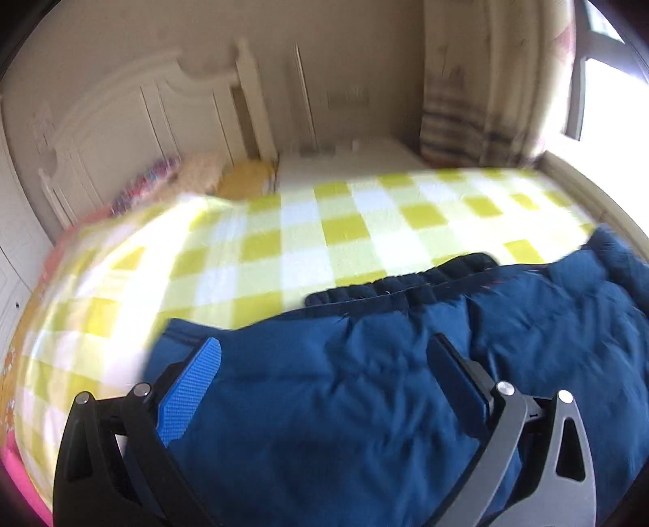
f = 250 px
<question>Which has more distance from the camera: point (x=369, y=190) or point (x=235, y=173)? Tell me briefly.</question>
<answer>Probably point (x=235, y=173).</answer>
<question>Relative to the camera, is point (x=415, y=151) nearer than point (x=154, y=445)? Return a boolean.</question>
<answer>False</answer>
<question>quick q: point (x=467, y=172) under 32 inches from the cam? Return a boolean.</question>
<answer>True</answer>
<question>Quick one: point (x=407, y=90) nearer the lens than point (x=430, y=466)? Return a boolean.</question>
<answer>False</answer>
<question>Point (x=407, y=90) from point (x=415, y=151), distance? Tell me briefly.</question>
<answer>Close to 12.9 inches.</answer>
